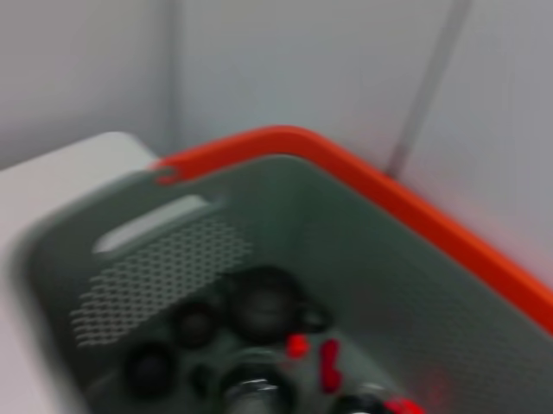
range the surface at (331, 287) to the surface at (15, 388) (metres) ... 0.295
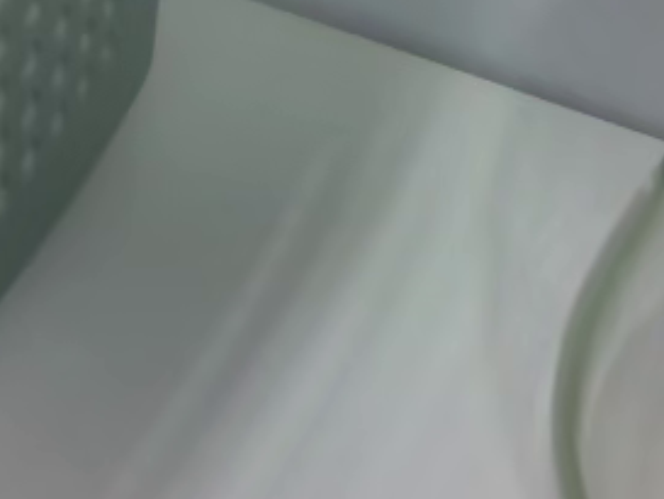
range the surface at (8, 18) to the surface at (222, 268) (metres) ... 0.079
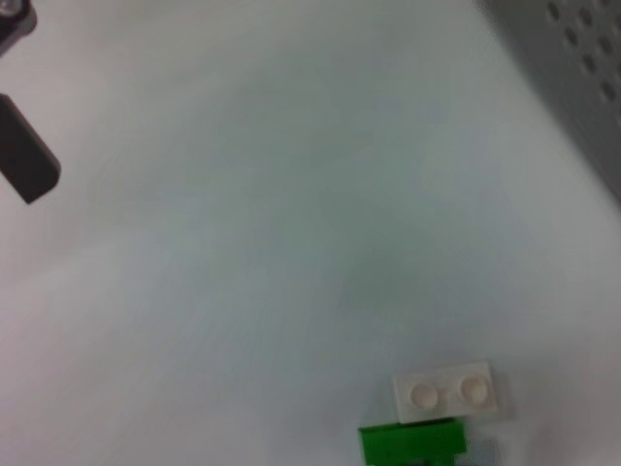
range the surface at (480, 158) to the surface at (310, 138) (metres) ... 0.063
